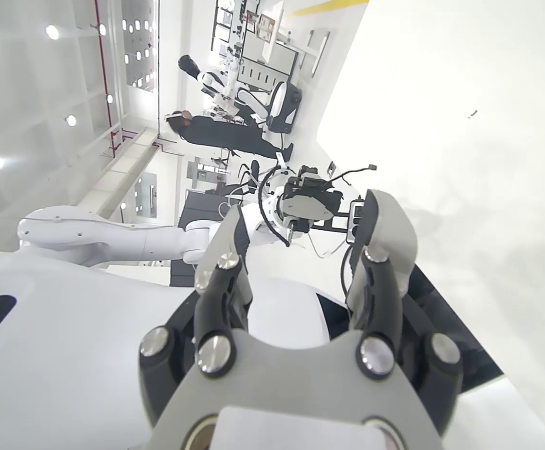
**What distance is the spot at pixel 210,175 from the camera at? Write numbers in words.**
five hundred thirty-nine centimetres

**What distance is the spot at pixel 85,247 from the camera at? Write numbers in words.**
fifty centimetres

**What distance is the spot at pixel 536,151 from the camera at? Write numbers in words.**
eighteen centimetres

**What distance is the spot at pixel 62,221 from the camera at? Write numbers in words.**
forty-eight centimetres

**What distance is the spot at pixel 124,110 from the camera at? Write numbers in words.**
six hundred thirty-three centimetres

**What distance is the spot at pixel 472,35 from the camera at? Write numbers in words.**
twenty-four centimetres

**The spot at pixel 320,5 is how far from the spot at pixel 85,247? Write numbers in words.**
three hundred sixty-three centimetres

